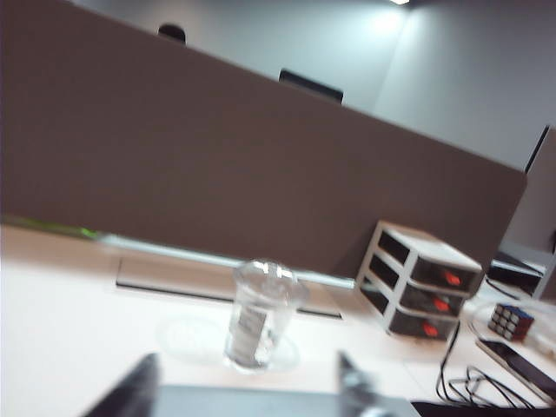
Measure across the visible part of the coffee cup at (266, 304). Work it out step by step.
Actual size ≈ 12.9 cm
Edge pixels: (259, 368), (272, 261)
Apparent size = √((272 - 259)² + (368 - 261)²) = 108 px
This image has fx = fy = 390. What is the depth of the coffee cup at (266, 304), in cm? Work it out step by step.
Distance = focal length × actual size / apparent size = 390 × 12.9 / 108 = 46.6 cm
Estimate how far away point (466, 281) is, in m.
0.68
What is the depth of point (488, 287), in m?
1.23
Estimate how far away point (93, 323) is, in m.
0.46
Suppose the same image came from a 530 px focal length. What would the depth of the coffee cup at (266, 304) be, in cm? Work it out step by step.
Distance = focal length × actual size / apparent size = 530 × 12.9 / 108 = 63.3 cm
